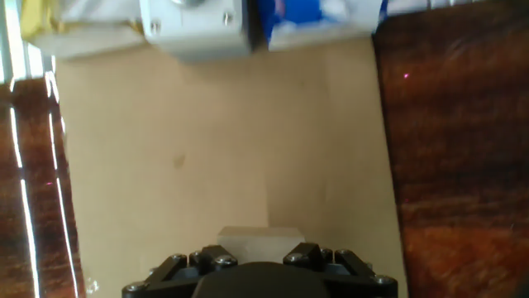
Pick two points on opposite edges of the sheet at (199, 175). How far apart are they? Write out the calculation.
True size ≈ 29.2 cm
Opposite edges: (71, 181), (388, 167)
Size in the image = sqrt((388 - 71)^2 + (181 - 167)^2) = 317 px
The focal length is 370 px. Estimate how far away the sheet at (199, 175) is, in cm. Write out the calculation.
Depth = focal length * true size / size in the image = 370 * 29.2 / 317 = 34.1 cm
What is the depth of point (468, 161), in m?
0.329
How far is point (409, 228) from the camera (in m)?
0.331
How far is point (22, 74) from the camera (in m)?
0.357
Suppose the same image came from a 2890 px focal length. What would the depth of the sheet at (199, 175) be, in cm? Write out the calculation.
Depth = focal length * true size / size in the image = 2890 * 29.2 / 317 = 266.2 cm
